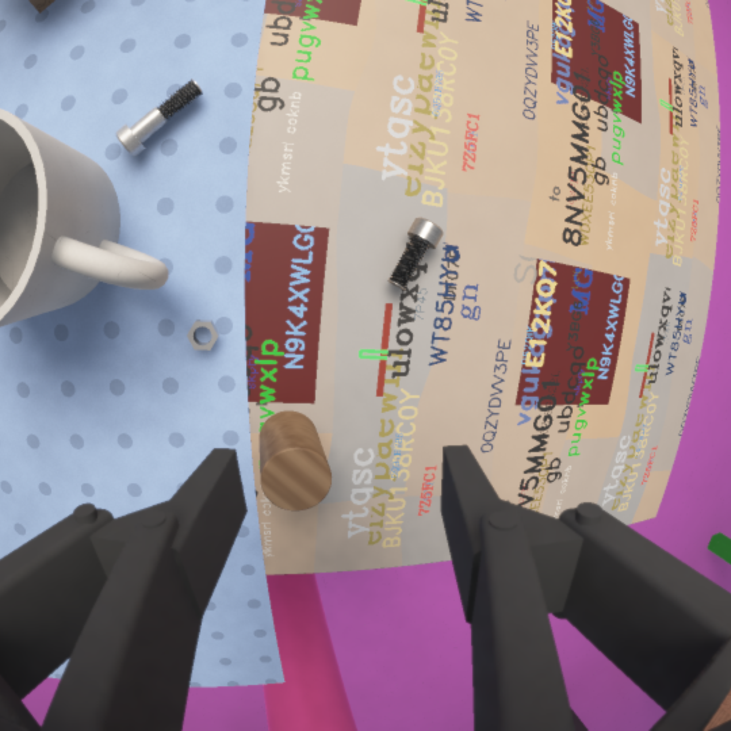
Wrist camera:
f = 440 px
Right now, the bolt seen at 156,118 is 16.9 centimeters from the gripper tips.
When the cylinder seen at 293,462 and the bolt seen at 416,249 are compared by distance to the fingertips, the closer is the cylinder.
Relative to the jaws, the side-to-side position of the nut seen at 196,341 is 7.4 centimeters left.
